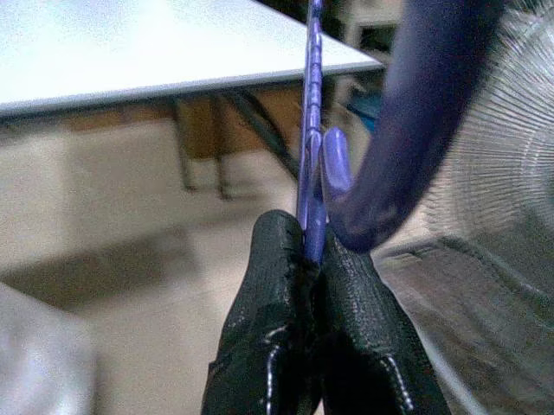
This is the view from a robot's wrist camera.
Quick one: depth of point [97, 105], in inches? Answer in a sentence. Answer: Measured from the camera, point [97, 105] is 16.1 inches away.
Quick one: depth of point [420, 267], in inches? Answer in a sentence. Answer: Measured from the camera, point [420, 267] is 22.5 inches away.
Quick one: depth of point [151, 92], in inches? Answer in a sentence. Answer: Measured from the camera, point [151, 92] is 17.1 inches away.
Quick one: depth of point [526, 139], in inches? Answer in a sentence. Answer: Measured from the camera, point [526, 139] is 12.5 inches away.
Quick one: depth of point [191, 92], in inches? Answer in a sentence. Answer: Measured from the camera, point [191, 92] is 17.4 inches away.
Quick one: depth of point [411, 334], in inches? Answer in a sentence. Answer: Measured from the camera, point [411, 334] is 2.4 inches away.
